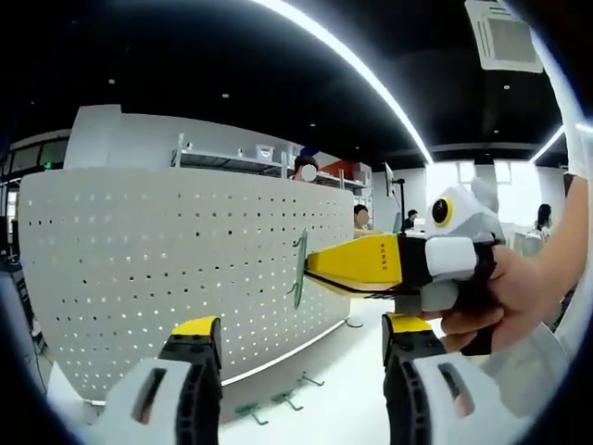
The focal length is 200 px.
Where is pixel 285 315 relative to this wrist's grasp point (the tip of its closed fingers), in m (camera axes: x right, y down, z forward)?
(-0.025, 0.125, 0.236)

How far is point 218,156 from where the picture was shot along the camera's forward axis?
2.142m

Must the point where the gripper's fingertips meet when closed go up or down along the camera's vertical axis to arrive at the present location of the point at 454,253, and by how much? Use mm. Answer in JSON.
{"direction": "up", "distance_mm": 36}

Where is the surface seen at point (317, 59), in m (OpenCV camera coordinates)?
(0.197, -1.884, 1.603)

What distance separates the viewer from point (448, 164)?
167.19 inches

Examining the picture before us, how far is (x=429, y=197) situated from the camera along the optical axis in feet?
15.190

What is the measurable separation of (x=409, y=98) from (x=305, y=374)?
3.422 metres

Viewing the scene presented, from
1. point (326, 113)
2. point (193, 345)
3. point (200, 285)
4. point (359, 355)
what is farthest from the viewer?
point (326, 113)

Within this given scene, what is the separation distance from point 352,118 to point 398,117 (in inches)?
33.80

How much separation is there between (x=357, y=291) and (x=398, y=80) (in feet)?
9.766

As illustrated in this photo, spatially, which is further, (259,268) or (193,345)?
(259,268)

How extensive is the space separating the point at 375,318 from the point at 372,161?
5259mm

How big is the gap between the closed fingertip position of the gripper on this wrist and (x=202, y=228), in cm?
18.8

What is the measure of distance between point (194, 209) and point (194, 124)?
2902 millimetres

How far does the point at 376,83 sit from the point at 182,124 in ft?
8.634

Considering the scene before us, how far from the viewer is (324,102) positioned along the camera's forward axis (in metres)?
2.500

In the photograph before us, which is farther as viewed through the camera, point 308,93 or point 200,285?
point 308,93

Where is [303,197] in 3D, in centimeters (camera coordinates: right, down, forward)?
(0.7, -5.9, 38.3)

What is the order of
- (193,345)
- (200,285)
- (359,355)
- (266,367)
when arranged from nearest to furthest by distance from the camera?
(193,345) < (200,285) < (266,367) < (359,355)

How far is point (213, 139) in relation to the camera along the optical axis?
254.2 cm

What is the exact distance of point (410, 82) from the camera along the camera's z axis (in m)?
1.815

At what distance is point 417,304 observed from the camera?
4.29 inches

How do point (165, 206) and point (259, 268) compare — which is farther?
point (259, 268)

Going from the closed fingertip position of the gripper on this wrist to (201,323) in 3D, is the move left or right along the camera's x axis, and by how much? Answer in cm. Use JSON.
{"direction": "left", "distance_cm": 5.2}

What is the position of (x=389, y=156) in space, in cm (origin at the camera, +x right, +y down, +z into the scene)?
(238.5, -188.1, 458.1)

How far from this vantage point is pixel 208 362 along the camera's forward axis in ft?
0.197

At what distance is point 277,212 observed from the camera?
1.115 ft
